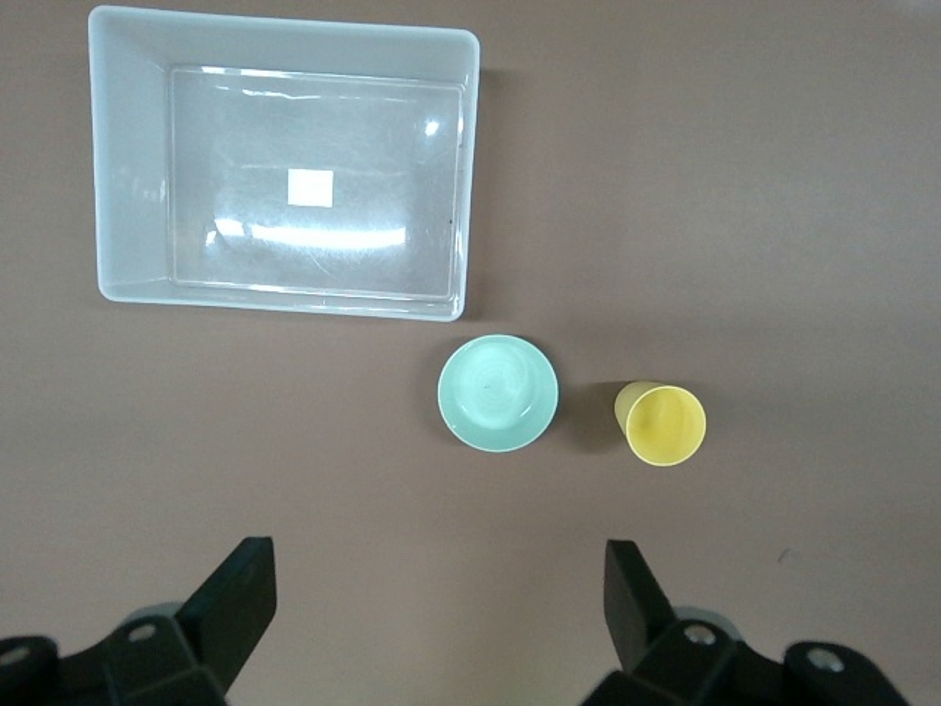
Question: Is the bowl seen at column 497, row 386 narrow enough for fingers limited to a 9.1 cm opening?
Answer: No

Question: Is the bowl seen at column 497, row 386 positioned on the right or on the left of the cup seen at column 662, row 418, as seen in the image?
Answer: Left

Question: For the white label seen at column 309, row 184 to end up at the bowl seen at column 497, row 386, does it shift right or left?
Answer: Right

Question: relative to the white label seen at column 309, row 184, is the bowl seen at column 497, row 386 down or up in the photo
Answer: Down

